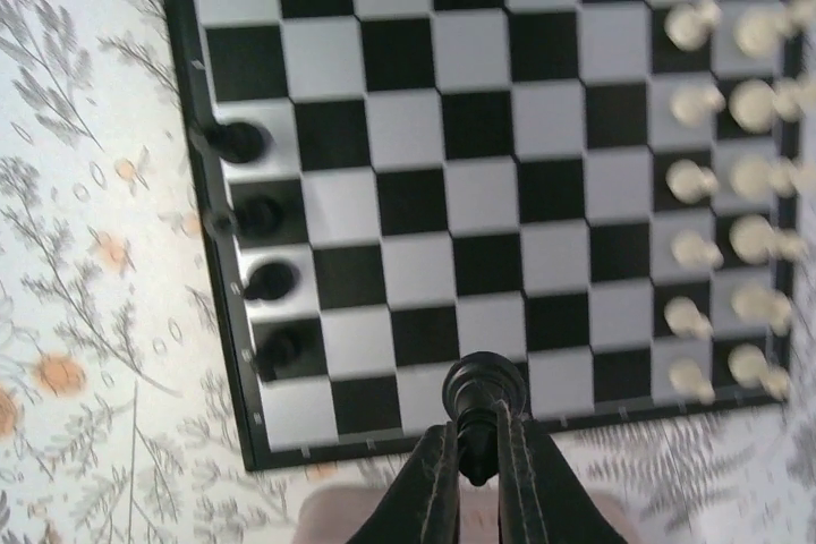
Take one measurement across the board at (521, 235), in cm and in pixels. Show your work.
Real span ≈ 24.3 cm
Endpoints: (206, 235), (729, 235)
Span in pixels = 729 - 206 = 523 px
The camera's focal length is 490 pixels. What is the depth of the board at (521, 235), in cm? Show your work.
Distance from the camera = focal length × real span / span in pixels = 490 × 24.3 / 523 = 22.8 cm
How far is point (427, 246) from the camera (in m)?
0.224
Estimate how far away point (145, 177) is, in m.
0.222
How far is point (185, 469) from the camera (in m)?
0.248
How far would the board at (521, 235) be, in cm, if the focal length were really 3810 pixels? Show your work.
Distance from the camera = focal length × real span / span in pixels = 3810 × 24.3 / 523 = 177.0 cm
